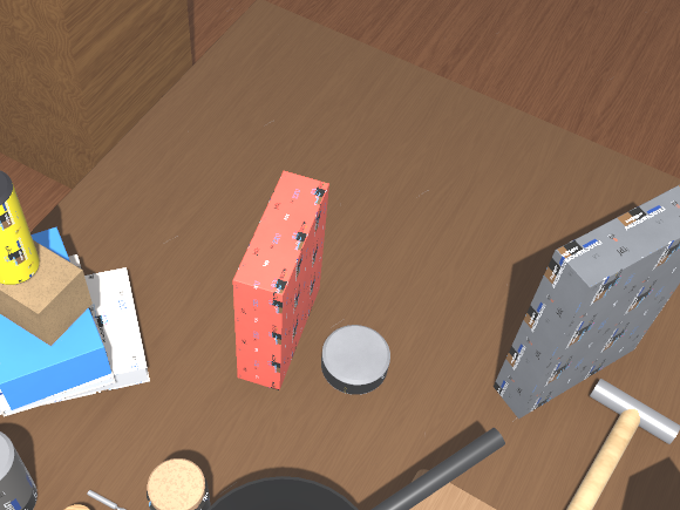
Question: Estimate the distance from the camera to the can at pixel [355, 359].
Answer: 110.7cm

Question: Ranking the surface at [374, 481] and the surface at [11, 156] by distance from the camera, which comes out farther?
Answer: The surface at [11, 156]

Question: Who's closer to the camera, the surface at [308, 47] or the surface at [427, 426]?
Answer: The surface at [427, 426]

Question: How far into the scene is the surface at [289, 196], counting from the camera?
Answer: 101.5cm

Question: The surface at [402, 266] — depth?
Answer: 123.7cm

Question: Give me the range from the camera to the surface at [218, 175].
Answer: 130.9cm

